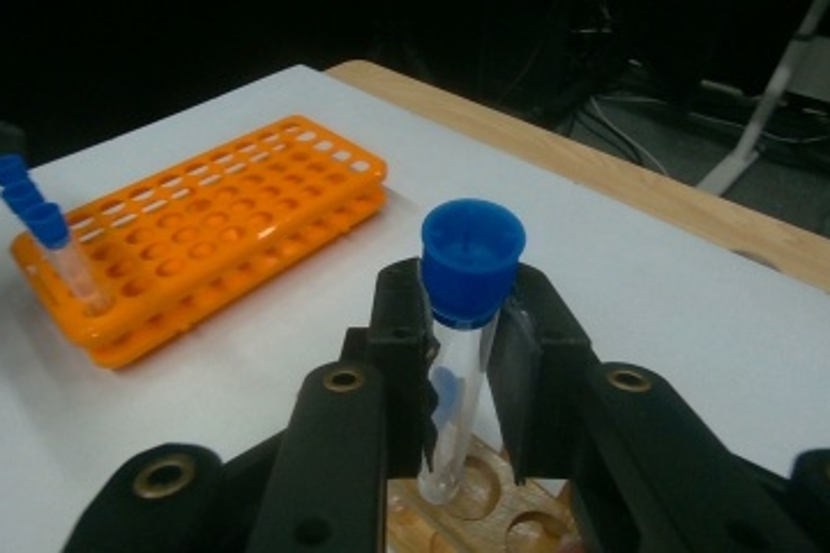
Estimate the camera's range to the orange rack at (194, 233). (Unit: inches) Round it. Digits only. 13
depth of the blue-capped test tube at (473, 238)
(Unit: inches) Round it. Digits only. 3
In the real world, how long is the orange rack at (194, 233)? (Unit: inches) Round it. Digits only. 9
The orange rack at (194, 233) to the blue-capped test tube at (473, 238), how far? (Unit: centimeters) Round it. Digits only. 31
